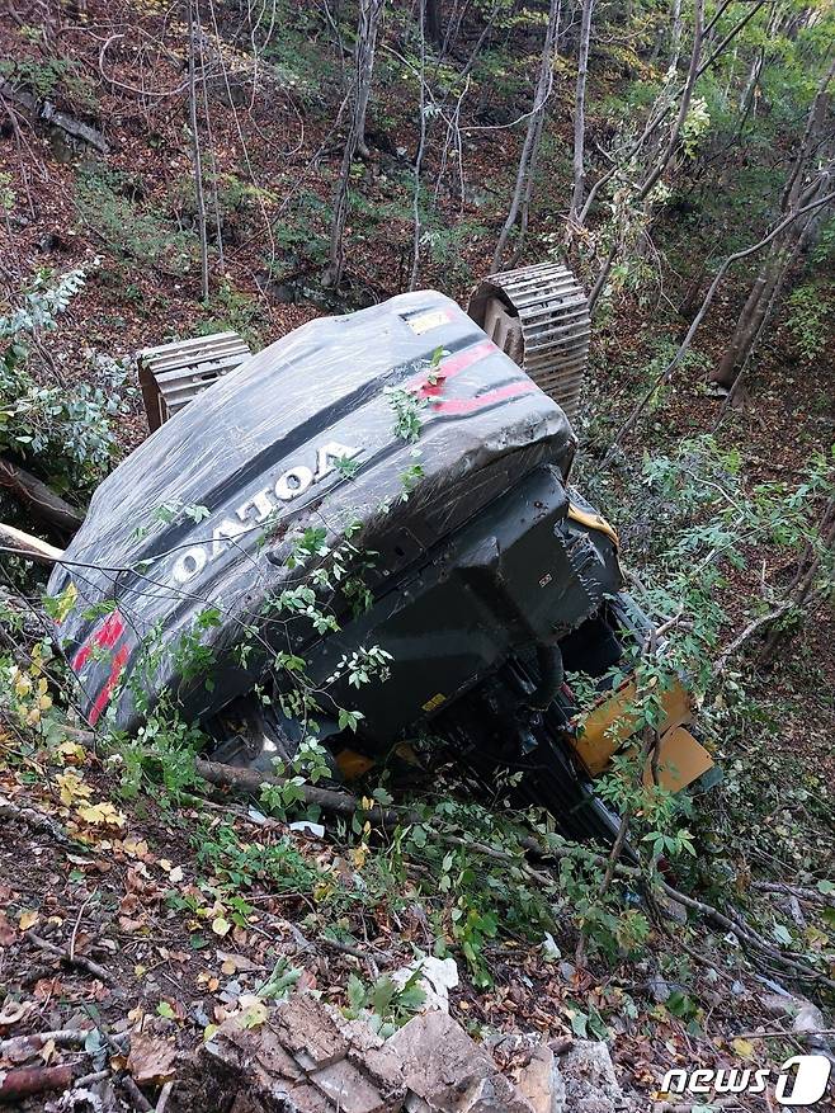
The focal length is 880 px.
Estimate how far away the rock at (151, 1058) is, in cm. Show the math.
Endpoints: (147, 1032), (147, 1083)
Actual size ~ 11.6 cm
Size in the image = 1083 - 1032 = 51 px
Distance from the camera = focal length * actual size / size in the image = 880 * 11.6 / 51 = 200.2 cm
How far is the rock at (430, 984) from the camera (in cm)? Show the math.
Endpoints: (392, 979), (459, 979)
Actual size ~ 21.5 cm
Size in the image = 459 - 392 = 67 px
Distance from the camera = focal length * actual size / size in the image = 880 * 21.5 / 67 = 282.4 cm
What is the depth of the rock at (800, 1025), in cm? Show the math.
Endpoints: (771, 992), (833, 1054)
Actual size ~ 38.6 cm
Size in the image = sqrt((833 - 771)**2 + (1054 - 992)**2) = 88 px
Distance from the camera = focal length * actual size / size in the image = 880 * 38.6 / 88 = 386.0 cm
